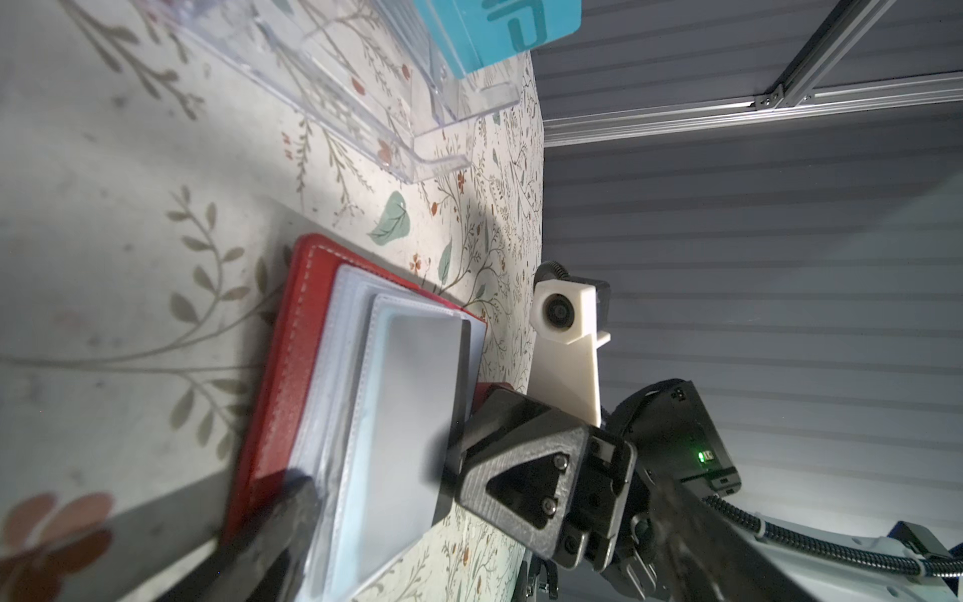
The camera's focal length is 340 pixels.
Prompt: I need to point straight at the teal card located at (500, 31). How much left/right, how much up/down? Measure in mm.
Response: Right by 9 mm / up by 116 mm

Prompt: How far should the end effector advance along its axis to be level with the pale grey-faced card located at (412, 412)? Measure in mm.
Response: Approximately 42 mm

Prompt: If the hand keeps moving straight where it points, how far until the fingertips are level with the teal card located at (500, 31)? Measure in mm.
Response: Approximately 98 mm

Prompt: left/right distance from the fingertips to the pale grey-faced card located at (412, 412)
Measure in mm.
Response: Left by 27 mm

